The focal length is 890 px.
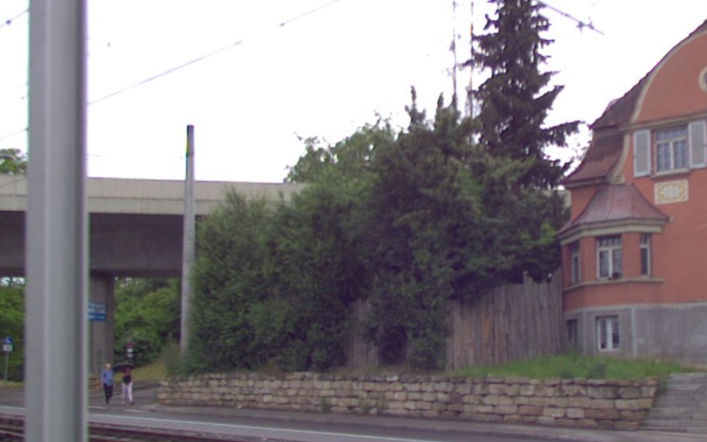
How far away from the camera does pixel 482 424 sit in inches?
940

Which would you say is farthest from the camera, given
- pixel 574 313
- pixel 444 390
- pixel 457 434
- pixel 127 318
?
pixel 127 318

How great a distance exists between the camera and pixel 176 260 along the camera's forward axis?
49.3m

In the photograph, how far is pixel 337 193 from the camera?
33.6 meters

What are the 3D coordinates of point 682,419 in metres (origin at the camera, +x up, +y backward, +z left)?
(-4.78, -21.28, -8.28)

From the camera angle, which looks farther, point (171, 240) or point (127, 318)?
point (127, 318)

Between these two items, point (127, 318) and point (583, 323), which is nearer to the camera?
point (583, 323)

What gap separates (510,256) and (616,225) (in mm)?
4105

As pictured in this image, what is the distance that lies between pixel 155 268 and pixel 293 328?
61.7 feet

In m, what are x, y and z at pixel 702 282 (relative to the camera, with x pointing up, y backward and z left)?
(-1.84, -27.28, -11.08)

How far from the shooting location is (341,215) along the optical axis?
3217 centimetres

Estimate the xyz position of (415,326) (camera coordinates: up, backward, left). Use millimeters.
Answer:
(-3218, -27802, -1965)

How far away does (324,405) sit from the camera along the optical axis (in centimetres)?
2975

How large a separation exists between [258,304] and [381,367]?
703 centimetres

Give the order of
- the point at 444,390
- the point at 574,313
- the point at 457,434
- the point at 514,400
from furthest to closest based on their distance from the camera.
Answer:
the point at 574,313, the point at 444,390, the point at 514,400, the point at 457,434

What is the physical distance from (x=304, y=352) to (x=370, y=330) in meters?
3.79

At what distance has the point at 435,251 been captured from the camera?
28.1 m

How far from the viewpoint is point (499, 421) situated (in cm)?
2417

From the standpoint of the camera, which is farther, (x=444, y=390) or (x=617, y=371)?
(x=444, y=390)

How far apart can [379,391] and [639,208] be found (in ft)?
33.7

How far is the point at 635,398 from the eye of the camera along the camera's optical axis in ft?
70.4

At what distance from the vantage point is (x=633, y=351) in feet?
90.4

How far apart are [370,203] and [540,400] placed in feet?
32.1
